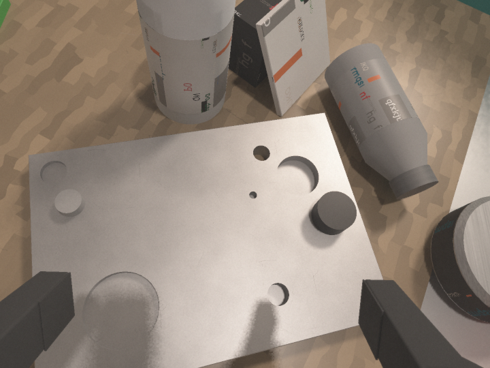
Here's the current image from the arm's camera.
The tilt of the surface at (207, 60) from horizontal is 90 degrees.
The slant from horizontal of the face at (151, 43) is 90 degrees.
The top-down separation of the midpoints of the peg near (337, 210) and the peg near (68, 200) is 17 cm.
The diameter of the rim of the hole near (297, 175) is 3 cm.
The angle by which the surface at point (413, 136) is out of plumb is 65 degrees.
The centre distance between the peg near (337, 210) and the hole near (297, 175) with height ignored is 4 cm.
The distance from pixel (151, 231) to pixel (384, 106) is 18 cm.
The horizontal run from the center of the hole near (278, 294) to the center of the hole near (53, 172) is 17 cm.
